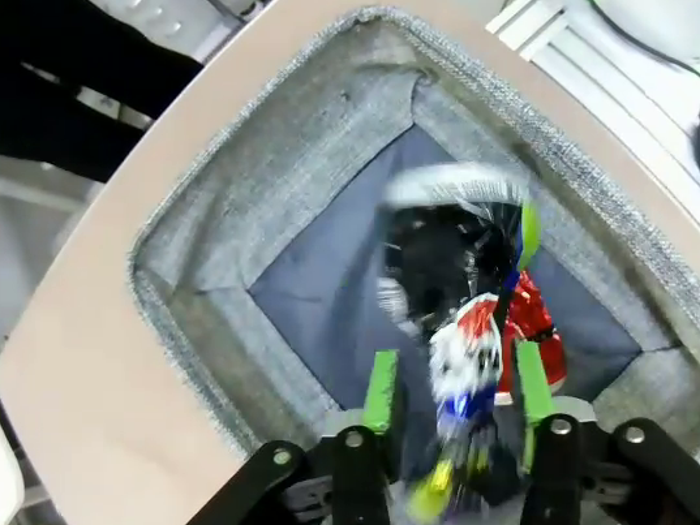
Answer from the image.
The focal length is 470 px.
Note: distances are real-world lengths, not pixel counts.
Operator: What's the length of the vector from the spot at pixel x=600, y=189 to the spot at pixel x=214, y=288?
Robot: 24.2 centimeters
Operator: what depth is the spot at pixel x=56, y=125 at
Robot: 82.0 centimeters
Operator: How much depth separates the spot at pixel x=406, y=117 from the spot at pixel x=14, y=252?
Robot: 110.1 centimeters
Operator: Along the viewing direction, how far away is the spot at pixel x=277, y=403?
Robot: 28.7 centimeters
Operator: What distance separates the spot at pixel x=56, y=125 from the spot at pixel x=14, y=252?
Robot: 86.2 centimeters
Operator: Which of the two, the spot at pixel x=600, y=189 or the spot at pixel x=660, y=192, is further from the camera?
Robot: the spot at pixel x=660, y=192
